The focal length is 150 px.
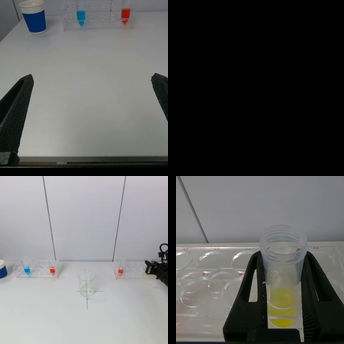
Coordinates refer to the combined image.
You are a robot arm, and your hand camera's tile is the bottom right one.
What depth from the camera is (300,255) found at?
4.73 inches

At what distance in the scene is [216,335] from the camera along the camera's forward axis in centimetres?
17.4

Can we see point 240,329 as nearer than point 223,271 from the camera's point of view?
Yes

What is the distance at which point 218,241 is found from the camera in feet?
1.015

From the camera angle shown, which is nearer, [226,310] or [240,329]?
[240,329]

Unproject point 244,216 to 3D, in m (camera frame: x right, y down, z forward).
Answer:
(-0.026, -0.076, 0.267)

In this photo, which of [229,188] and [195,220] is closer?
[229,188]

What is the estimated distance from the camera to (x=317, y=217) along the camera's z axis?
10.11 inches

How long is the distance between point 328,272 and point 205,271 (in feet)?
0.620

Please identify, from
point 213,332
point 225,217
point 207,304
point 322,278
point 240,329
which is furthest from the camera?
point 225,217

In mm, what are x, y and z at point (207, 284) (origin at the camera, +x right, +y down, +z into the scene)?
(-74, 35, 219)

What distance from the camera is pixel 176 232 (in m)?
0.304

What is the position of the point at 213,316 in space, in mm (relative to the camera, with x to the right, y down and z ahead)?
(-55, 68, 184)

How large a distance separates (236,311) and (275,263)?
1.99 inches

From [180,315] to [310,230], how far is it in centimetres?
24.1

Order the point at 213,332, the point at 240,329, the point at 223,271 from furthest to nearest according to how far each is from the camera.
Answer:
the point at 223,271 → the point at 213,332 → the point at 240,329

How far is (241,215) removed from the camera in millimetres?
267

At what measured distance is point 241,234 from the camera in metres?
0.294

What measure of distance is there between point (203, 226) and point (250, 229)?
89 millimetres

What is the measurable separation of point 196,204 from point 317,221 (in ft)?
0.680

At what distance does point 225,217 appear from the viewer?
27.2 centimetres

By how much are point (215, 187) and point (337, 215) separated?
20.4 cm

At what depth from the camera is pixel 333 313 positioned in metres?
0.084
